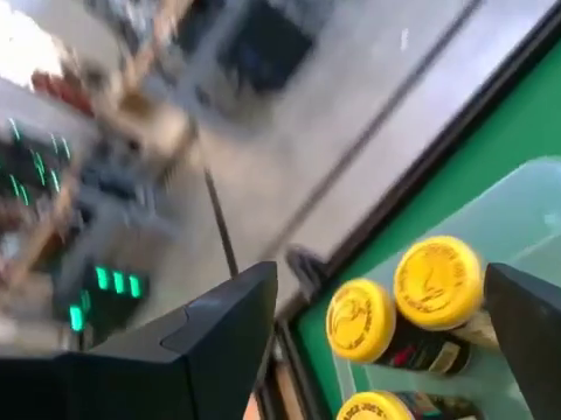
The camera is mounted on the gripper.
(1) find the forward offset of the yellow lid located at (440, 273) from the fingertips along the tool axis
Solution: Approximately 8.1 centimeters
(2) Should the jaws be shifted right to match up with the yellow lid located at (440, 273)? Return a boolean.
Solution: True
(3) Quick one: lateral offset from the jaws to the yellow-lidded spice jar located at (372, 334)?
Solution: Right: 1.1 centimeters
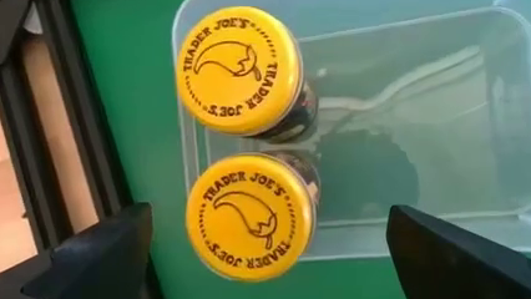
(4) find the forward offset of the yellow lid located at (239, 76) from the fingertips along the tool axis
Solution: Approximately 5.8 centimeters
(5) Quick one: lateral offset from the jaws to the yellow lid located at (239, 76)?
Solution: Left: 0.4 centimeters
